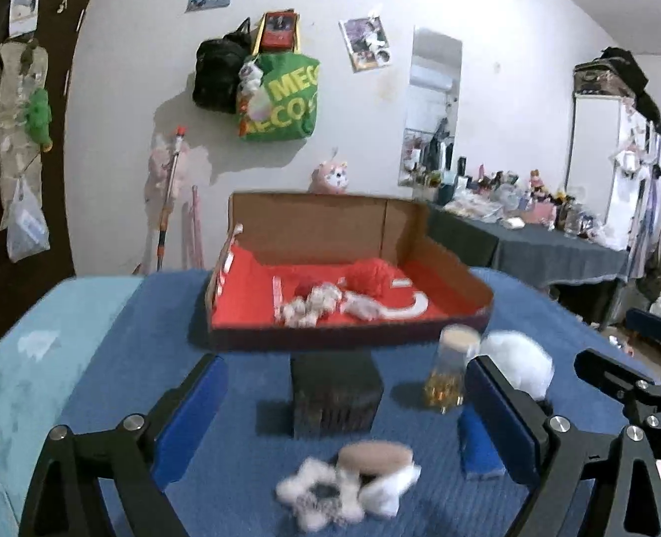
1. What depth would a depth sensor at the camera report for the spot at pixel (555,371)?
Looks like 12.0in.
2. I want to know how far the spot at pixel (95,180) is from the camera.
The depth is 44.5in.
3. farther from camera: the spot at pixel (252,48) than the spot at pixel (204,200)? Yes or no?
no
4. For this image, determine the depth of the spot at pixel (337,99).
Maybe 48.7in.
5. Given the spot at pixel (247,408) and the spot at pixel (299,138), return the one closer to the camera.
The spot at pixel (247,408) sits closer.
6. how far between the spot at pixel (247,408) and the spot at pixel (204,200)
About 48.7in, straight-line.
